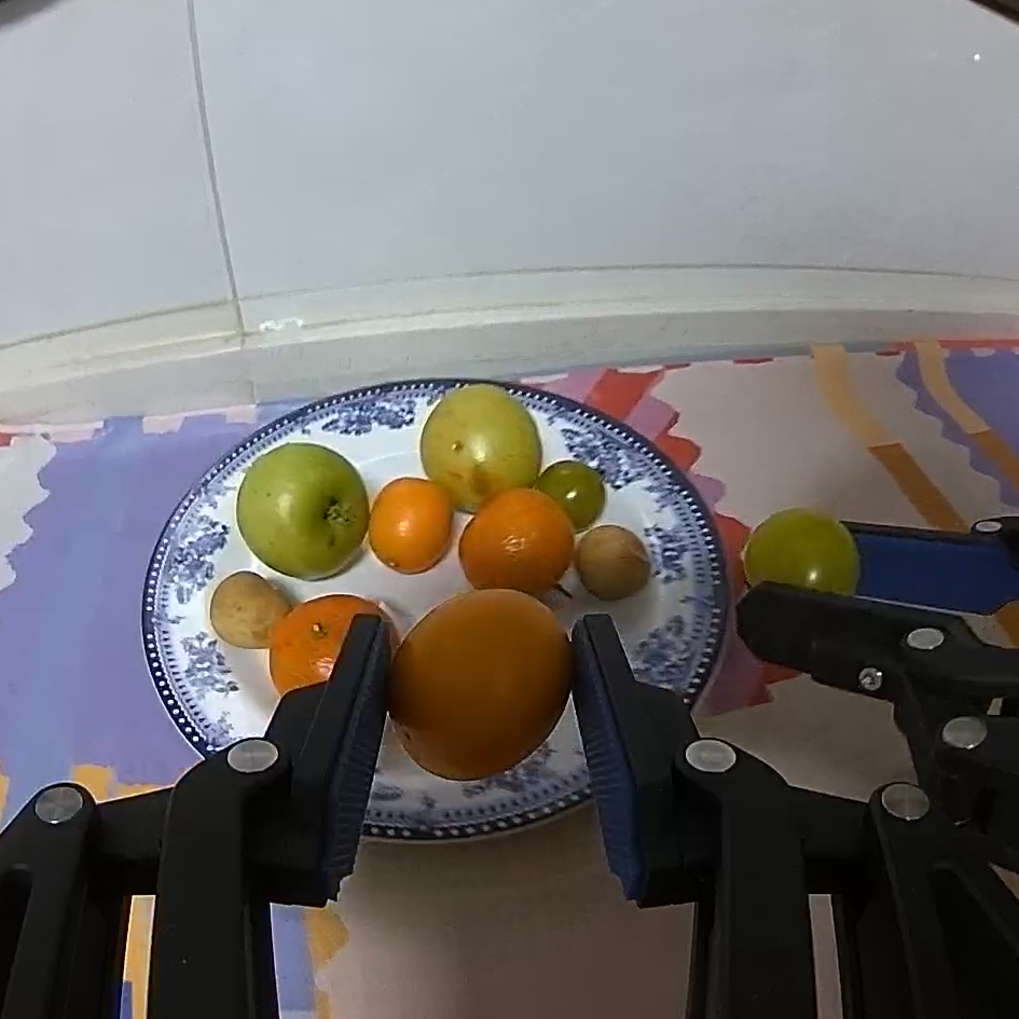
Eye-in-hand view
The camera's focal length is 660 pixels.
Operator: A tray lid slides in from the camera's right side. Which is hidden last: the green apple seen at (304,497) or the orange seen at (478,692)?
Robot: the green apple
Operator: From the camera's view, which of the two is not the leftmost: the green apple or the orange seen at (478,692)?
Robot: the orange
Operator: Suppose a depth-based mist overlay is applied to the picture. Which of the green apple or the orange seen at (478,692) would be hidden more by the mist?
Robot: the green apple
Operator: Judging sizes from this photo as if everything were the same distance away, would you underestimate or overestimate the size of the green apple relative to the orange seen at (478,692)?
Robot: underestimate
